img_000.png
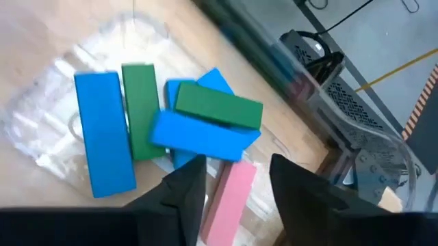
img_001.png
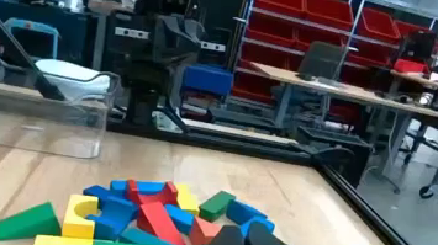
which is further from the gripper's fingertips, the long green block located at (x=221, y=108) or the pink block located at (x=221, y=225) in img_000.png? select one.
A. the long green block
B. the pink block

B

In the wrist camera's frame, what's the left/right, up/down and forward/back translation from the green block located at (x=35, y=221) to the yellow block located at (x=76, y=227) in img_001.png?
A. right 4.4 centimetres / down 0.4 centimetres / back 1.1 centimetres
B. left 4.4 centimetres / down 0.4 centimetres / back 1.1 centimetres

A

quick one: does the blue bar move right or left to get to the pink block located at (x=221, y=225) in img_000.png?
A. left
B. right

B

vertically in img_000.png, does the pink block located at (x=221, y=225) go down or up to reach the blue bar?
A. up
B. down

A

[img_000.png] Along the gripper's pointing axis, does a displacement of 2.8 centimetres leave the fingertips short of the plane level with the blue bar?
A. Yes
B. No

A

